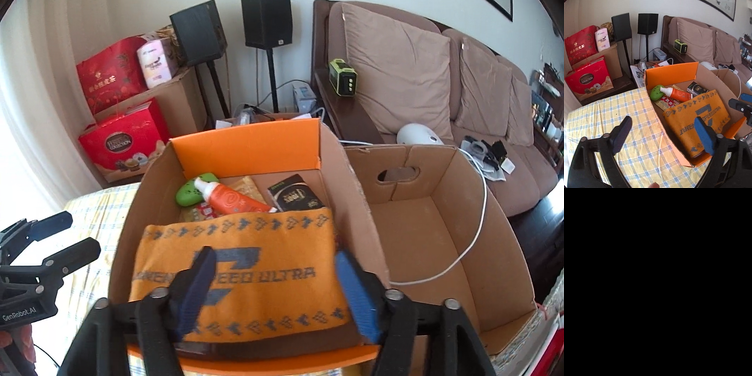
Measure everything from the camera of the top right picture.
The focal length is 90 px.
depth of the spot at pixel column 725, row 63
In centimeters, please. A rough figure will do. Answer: 101 cm.
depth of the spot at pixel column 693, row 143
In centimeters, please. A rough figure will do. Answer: 14 cm.
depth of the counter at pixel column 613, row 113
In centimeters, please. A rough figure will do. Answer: 27 cm.
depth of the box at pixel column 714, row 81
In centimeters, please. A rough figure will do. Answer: 29 cm.
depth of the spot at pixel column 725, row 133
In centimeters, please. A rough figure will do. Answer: 20 cm.
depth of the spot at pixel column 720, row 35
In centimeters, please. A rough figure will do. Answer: 83 cm.
